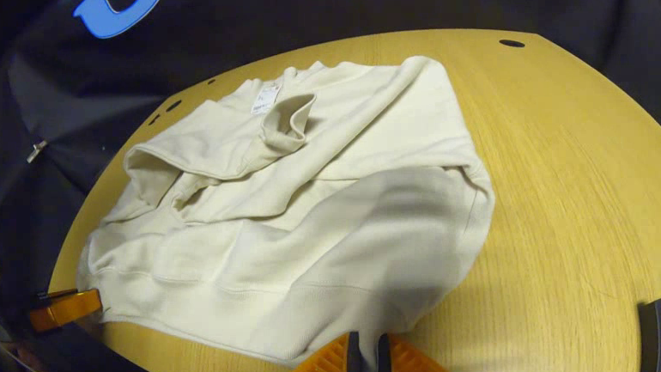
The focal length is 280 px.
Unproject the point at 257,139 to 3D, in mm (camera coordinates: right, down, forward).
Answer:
(-77, -56, 276)

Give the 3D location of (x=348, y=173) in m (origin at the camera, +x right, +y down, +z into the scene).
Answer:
(0.016, -0.012, 0.240)

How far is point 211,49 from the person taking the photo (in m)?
0.606

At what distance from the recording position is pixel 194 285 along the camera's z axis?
189mm

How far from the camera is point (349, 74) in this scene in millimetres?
385

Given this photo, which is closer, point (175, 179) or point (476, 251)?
point (476, 251)

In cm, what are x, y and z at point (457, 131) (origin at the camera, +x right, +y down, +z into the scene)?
(11.9, -6.3, 23.7)

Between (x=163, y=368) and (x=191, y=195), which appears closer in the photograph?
(x=163, y=368)

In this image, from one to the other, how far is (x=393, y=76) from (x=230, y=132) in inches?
8.85

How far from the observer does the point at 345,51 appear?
53.5 cm

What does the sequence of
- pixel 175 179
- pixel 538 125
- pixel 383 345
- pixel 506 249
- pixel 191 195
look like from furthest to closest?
pixel 175 179
pixel 191 195
pixel 538 125
pixel 506 249
pixel 383 345

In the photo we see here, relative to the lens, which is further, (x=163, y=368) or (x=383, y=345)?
(x=163, y=368)

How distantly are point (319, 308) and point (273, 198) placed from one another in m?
0.118

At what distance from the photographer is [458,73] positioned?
1.128 feet

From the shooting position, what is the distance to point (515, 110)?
25.0 centimetres

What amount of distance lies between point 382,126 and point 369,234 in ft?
0.506

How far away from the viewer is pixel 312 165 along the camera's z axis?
0.810 feet

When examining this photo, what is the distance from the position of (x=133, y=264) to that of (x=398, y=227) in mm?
250

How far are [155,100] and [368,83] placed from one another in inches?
30.62

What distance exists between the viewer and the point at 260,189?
0.798 ft

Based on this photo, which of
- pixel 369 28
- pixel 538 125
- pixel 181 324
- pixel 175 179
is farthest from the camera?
pixel 369 28

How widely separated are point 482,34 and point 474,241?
0.601 metres

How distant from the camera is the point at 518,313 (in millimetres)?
118
